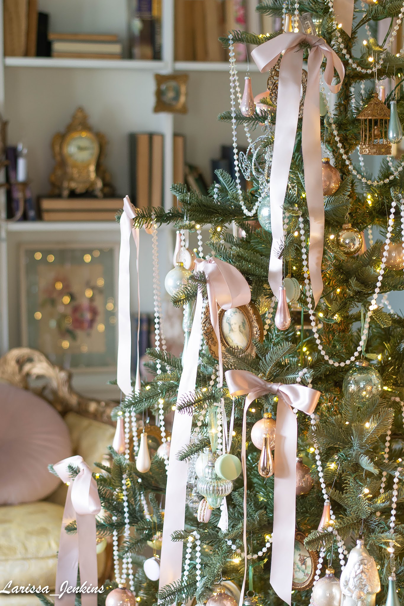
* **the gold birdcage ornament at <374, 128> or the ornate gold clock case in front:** the gold birdcage ornament
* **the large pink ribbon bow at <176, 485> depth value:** 1.4 m
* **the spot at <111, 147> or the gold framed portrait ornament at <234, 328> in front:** the gold framed portrait ornament at <234, 328>
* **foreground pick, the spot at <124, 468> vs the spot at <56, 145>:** the spot at <124, 468>
